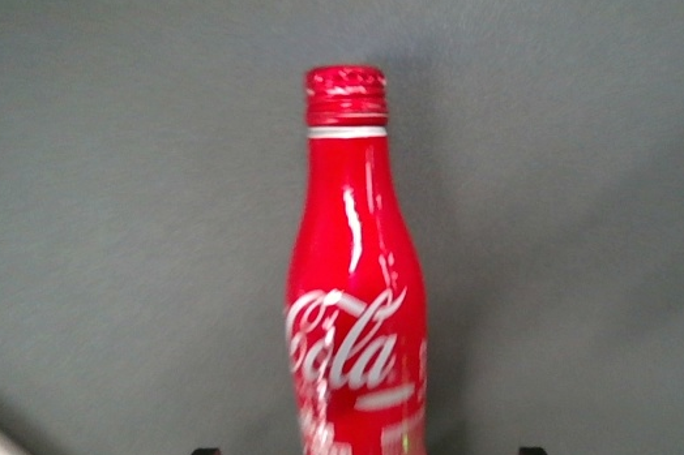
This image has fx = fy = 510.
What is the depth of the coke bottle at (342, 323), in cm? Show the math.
Real size ≈ 4.5 cm
Endpoints: (285, 324), (426, 322)
Size in the image = √((426 − 285)² + (324 − 322)²) = 141 px
Distance = focal length × real size ÷ size in the image = 510 × 4.5 ÷ 141 = 16.3 cm
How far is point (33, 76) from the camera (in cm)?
18.5
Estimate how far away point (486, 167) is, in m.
0.188
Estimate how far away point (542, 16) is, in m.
0.175
